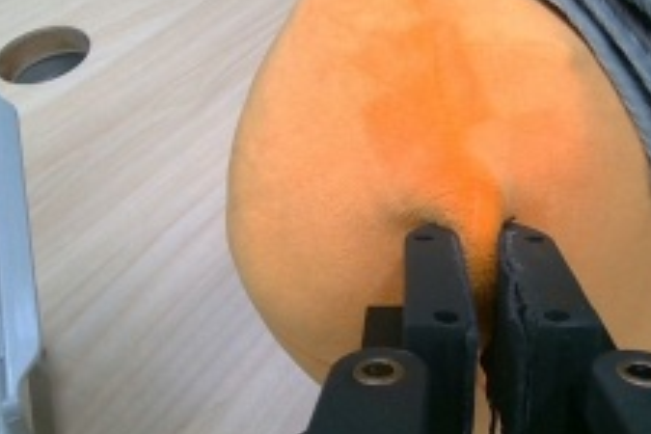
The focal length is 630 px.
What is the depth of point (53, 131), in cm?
30.0
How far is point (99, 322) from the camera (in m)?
0.238
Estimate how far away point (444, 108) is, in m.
0.126
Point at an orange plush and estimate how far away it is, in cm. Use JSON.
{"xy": [438, 114], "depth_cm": 12.6}
